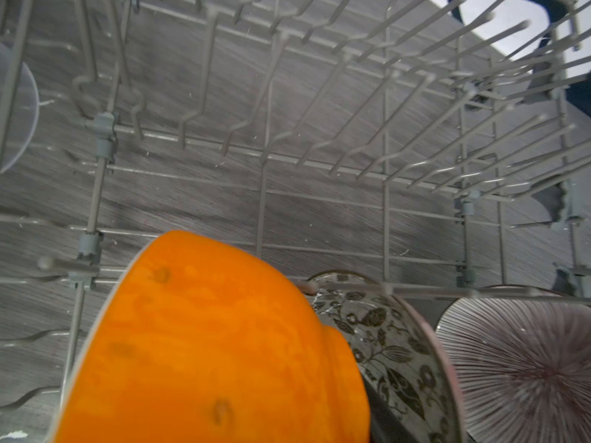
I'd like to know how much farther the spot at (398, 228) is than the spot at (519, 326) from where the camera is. about 59 mm
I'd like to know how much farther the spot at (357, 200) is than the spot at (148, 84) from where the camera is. about 57 mm
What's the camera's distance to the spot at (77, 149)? about 165 mm
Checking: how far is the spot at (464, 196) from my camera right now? about 286 mm
